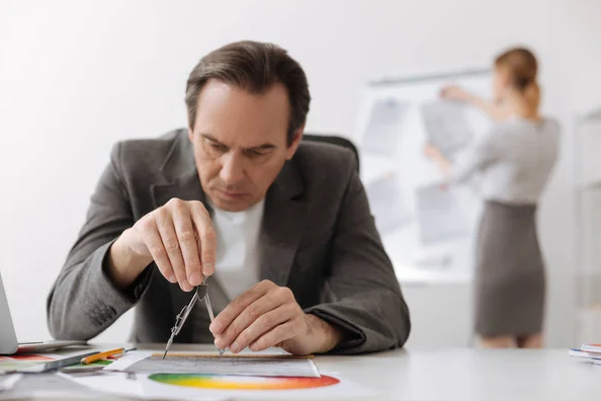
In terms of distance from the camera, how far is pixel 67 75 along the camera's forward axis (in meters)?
3.51

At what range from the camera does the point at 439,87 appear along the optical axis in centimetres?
334

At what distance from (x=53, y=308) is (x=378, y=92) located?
250cm

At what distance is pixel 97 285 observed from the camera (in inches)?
39.8

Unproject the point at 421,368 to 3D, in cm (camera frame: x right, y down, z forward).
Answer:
(15, 20, 82)

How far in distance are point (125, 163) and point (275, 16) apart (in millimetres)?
2325

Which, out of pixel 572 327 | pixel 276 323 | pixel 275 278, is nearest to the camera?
pixel 276 323

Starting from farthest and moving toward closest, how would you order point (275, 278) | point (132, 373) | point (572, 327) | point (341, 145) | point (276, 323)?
1. point (572, 327)
2. point (341, 145)
3. point (275, 278)
4. point (276, 323)
5. point (132, 373)

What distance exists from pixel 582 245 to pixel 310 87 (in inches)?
91.1

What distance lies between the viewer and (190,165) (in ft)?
4.35

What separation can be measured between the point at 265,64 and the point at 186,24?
2351 millimetres

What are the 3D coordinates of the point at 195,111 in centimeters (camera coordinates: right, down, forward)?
(-19, -16, 125)

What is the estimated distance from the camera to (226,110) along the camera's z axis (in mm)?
1193

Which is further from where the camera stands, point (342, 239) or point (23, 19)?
point (23, 19)

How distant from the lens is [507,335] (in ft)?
8.67

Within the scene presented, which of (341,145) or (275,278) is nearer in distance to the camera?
(275,278)

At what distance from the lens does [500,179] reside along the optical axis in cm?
261

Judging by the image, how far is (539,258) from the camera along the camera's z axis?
8.48ft

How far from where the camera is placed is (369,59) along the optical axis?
3.42 meters

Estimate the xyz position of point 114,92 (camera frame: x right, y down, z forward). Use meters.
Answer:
(-0.96, -0.56, 3.49)

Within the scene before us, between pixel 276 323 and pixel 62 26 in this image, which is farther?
pixel 62 26

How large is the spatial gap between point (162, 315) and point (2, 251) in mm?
2478

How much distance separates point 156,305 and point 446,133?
2.31 m
